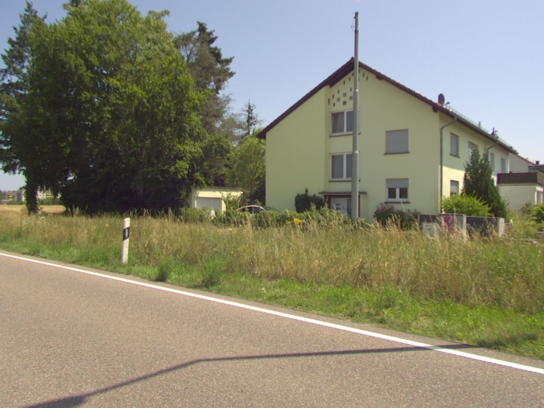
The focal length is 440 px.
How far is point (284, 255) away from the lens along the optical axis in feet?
28.1

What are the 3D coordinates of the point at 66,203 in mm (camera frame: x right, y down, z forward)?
(-18352, -4, 38208)

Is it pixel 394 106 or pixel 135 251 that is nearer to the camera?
pixel 135 251

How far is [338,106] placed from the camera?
90.5 ft

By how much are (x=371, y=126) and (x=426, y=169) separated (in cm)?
414

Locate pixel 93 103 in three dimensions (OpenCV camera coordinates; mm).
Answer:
(-14778, -8086, 35373)

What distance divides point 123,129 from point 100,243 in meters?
18.9

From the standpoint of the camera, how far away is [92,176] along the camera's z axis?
32891 mm

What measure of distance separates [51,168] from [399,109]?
80.8 ft

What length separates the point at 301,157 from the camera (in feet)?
93.1

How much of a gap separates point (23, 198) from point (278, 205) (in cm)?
3124

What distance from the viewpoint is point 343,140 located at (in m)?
27.3

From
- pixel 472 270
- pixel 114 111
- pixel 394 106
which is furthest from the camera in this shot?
pixel 114 111

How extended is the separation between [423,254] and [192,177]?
77.0 ft

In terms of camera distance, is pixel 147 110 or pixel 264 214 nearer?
pixel 264 214

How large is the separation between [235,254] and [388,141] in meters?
18.7

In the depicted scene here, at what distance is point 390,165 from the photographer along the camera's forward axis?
25.6 meters

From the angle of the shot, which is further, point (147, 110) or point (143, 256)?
point (147, 110)

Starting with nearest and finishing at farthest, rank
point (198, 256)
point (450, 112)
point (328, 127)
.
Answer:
point (198, 256) → point (450, 112) → point (328, 127)

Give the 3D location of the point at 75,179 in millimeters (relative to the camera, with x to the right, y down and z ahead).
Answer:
(-15724, -1903, 34365)

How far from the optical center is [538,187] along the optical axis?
36.5 m

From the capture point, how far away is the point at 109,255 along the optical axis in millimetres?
10863

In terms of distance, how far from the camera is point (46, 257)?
1111 centimetres
